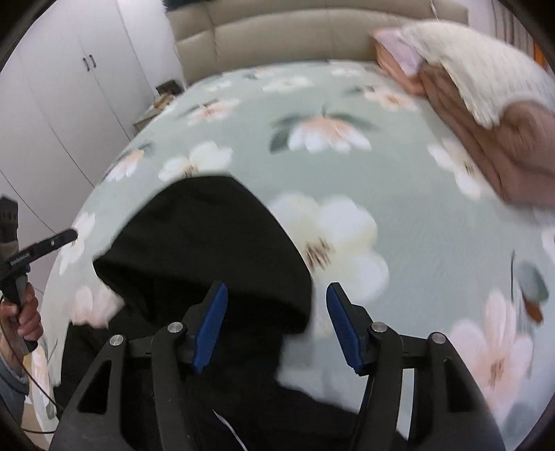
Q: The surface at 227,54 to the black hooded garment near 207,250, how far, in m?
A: approx 1.320 m
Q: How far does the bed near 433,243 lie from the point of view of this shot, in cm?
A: It's roughly 22.7 cm from the lens.
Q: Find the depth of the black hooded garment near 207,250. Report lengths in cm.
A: It's about 18.7 cm away.
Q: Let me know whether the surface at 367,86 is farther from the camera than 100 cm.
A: Nope.
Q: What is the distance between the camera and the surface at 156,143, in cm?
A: I'd estimate 54.6 cm.
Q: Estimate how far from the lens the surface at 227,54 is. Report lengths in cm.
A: The depth is 93.8 cm.
